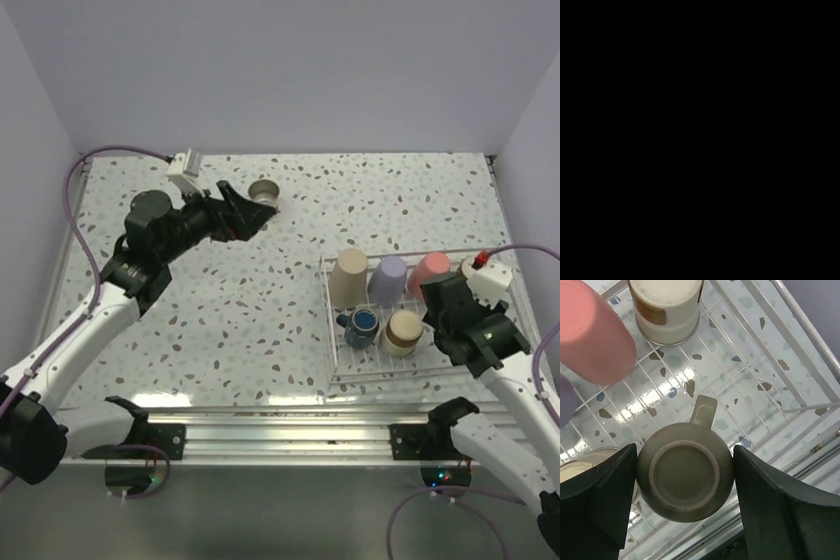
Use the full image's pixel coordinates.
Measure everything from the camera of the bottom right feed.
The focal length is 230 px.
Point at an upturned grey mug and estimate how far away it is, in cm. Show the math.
Location: (684, 481)
Edges: (672, 424), (698, 520)
Span in pixels = √((698 - 672)² + (520 - 424)²) = 99 px
True span ≈ 5.8 cm
Distance = focal length × true span / span in pixels = 230 × 5.8 / 99 = 13.5 cm
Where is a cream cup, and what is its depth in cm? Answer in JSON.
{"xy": [666, 306], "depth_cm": 19.5}
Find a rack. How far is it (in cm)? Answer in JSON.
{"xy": [666, 391], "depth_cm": 32.3}
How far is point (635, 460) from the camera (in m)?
0.140
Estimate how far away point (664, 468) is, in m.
0.128
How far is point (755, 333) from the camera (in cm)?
32.4
